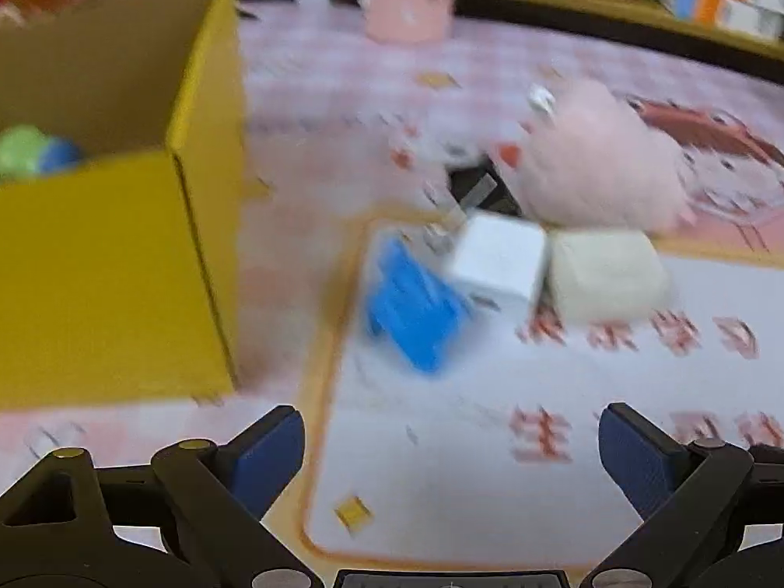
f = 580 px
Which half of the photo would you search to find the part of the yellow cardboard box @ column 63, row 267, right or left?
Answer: left
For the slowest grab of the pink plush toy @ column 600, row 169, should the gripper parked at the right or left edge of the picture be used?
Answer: left
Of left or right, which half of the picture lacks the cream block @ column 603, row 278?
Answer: left
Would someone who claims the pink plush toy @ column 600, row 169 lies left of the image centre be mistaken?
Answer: yes
